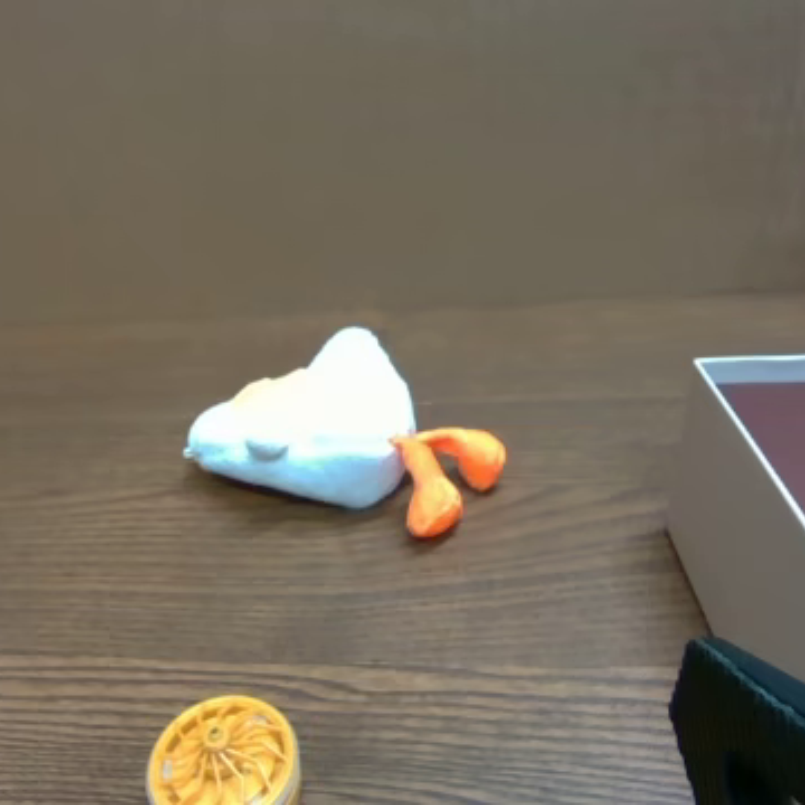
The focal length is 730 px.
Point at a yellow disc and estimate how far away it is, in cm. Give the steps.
Pixel: (226, 747)
Endpoints: (155, 750), (296, 750)
Span in pixels = 296 - 155 = 141 px
Actual span ≈ 4.9 cm
Distance from the camera = focal length * actual span / span in pixels = 730 * 4.9 / 141 = 25.4 cm
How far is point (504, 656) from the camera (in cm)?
29.5
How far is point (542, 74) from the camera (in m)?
0.511
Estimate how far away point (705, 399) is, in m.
0.296
